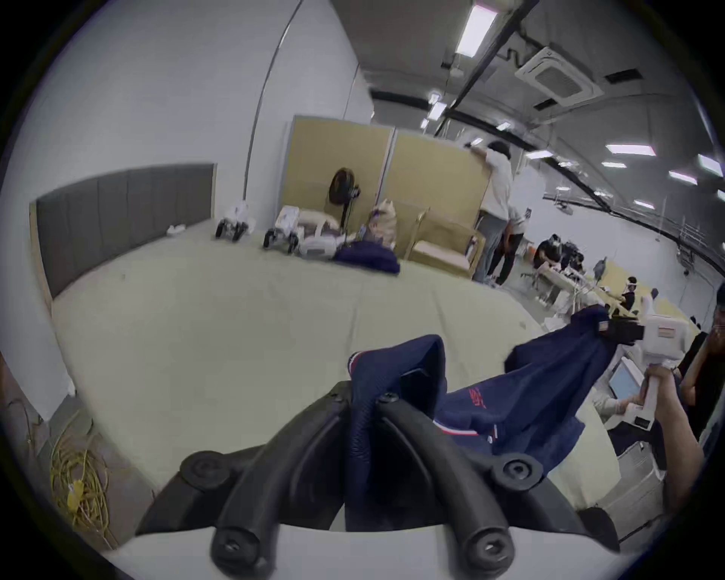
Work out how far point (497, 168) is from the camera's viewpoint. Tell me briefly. The camera is separated from point (497, 168) by 1460mm.
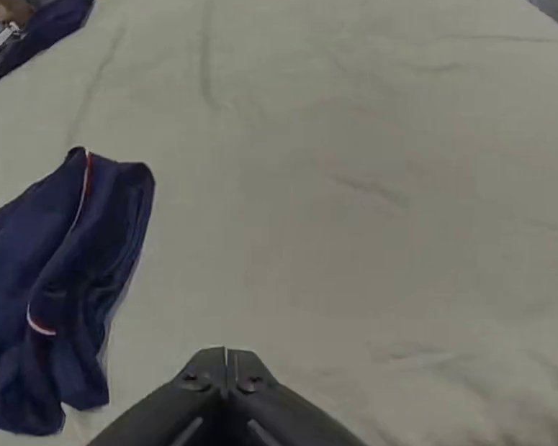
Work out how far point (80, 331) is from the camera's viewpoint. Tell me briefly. The camera is separated from point (80, 331) by 274mm.
